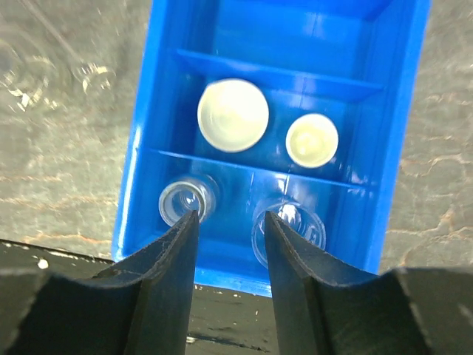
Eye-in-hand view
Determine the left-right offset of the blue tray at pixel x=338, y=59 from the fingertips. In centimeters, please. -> Something like 10.7 centimeters right.
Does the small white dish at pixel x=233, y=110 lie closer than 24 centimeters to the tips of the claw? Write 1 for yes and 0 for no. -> 1
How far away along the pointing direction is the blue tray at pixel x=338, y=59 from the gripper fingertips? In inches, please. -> Close to 7.6 inches.
